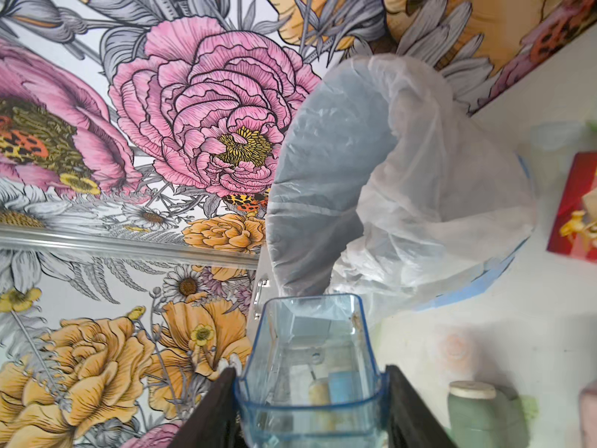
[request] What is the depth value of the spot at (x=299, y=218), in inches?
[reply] 13.9 inches.
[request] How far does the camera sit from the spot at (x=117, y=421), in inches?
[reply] 22.6 inches.
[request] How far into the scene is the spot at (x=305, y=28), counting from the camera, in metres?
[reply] 0.293 metres.
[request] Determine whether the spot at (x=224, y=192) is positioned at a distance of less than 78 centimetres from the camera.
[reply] Yes.
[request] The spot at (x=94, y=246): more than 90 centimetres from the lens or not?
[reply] No.
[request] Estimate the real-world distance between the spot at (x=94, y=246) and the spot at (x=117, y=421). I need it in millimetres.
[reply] 394 millimetres.
